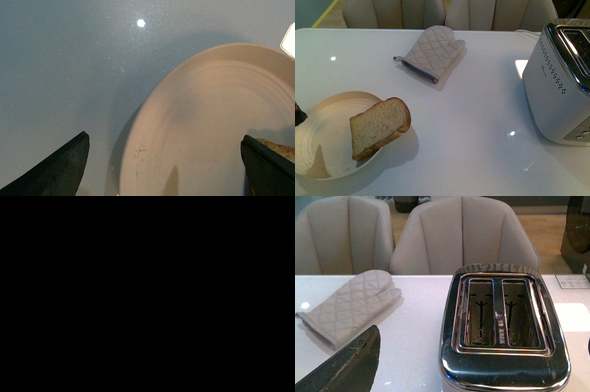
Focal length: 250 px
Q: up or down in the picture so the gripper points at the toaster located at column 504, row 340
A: down
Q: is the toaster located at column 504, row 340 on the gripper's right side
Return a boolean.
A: true
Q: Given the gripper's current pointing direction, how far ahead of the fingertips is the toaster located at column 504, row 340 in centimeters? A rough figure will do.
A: 15 cm
